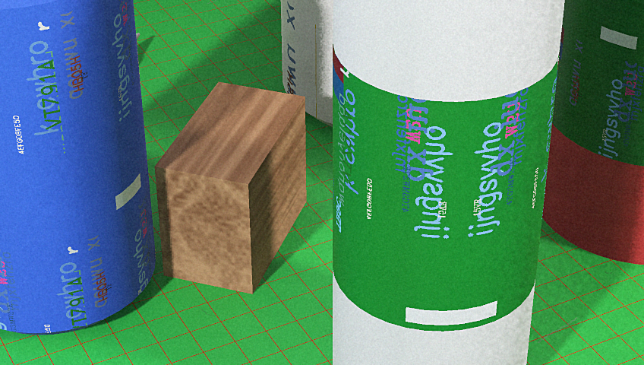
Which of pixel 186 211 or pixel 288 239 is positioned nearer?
pixel 186 211

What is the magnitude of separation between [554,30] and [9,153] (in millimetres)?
160

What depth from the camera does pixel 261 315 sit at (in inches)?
18.31

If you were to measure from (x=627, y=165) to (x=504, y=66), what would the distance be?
0.129m

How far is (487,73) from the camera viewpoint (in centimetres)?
35.2

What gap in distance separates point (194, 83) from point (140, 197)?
0.473 ft

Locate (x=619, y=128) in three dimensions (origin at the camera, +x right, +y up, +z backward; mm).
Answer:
(96, 18, -460)

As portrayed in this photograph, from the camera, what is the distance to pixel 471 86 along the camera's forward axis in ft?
1.157

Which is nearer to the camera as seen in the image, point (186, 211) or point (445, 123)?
point (445, 123)

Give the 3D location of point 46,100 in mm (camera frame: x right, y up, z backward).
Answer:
(-78, 23, -403)

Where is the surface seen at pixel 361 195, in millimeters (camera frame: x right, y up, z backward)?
(11, -4, -384)

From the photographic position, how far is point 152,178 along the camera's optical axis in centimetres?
53.0

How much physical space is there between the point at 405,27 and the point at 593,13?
0.121 m

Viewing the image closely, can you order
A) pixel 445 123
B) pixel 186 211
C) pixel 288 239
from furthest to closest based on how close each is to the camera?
pixel 288 239, pixel 186 211, pixel 445 123

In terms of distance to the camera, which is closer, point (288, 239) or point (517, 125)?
point (517, 125)

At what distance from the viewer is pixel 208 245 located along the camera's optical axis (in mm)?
469

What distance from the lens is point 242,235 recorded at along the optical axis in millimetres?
461

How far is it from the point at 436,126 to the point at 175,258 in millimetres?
146

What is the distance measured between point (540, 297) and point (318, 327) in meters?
0.075

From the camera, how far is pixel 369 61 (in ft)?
1.176

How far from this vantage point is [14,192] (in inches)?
16.47

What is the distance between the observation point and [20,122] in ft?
1.328

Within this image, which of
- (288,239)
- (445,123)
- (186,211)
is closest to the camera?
(445,123)
